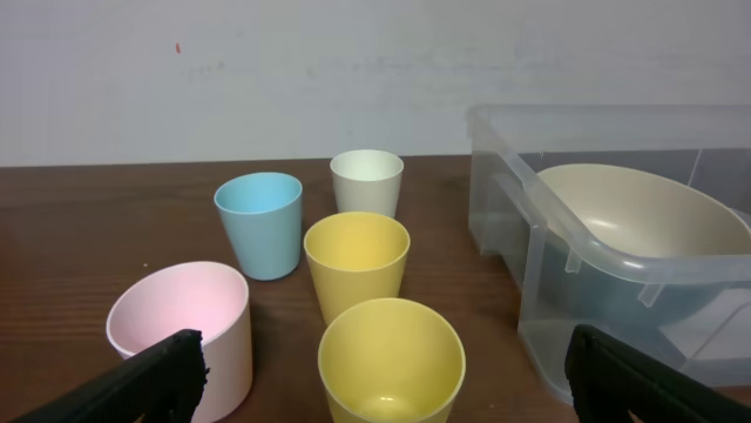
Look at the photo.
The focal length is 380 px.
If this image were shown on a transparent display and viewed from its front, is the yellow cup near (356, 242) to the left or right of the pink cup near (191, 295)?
right
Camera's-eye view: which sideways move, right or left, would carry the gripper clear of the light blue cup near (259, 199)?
right
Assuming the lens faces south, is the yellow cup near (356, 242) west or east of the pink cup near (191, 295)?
west
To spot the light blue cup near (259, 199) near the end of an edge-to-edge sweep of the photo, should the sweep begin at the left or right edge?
right
